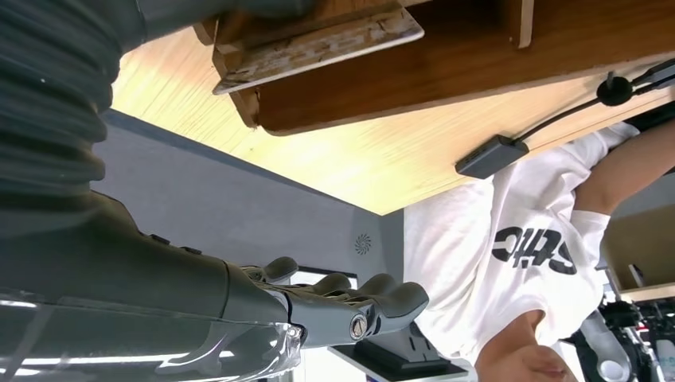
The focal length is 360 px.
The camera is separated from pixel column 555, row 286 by 0.617 metres.
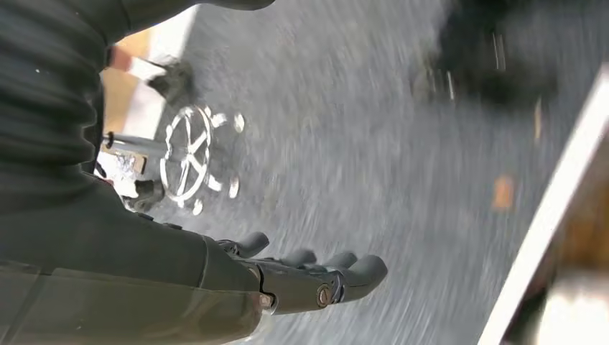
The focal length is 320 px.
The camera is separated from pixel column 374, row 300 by 0.552 metres.
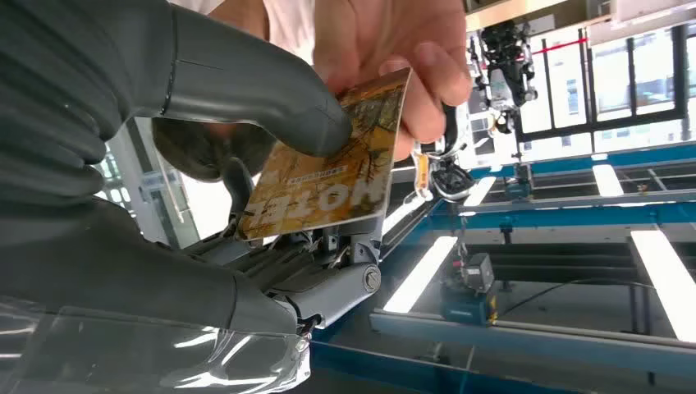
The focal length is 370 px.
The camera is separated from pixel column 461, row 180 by 1.735 metres.
